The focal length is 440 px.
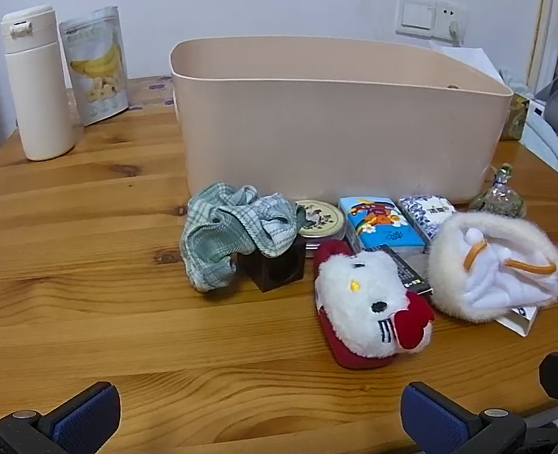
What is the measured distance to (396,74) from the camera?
0.50 m

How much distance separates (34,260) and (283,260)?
19.6 cm

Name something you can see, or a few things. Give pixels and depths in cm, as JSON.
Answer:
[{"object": "red bow", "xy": [410, 326], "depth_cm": 21.0}, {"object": "round tin", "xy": [319, 218], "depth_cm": 32.4}, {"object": "blue tissue pack", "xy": [380, 224], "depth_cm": 32.1}, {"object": "white flask", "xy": [37, 83], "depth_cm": 40.7}, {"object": "wooden table", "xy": [58, 297], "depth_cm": 27.2}, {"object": "furry white pouch", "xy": [494, 265], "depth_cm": 25.3}]

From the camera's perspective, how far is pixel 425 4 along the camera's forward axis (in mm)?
789

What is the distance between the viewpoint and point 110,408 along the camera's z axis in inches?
4.83

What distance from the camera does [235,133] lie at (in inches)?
12.26

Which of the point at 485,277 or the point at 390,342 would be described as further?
the point at 485,277

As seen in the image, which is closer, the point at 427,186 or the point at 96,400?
the point at 96,400

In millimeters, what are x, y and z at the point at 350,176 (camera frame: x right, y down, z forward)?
(57, -41, 344)

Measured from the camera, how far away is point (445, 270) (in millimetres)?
257

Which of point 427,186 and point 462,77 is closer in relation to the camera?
point 427,186

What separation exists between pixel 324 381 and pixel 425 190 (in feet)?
0.68

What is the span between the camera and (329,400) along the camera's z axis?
0.709 feet

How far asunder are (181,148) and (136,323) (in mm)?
263

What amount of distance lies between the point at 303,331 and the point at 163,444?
0.353ft

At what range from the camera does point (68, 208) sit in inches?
14.45

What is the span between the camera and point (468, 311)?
252 mm

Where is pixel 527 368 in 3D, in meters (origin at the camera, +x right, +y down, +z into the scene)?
(0.159, 0.085, 0.234)
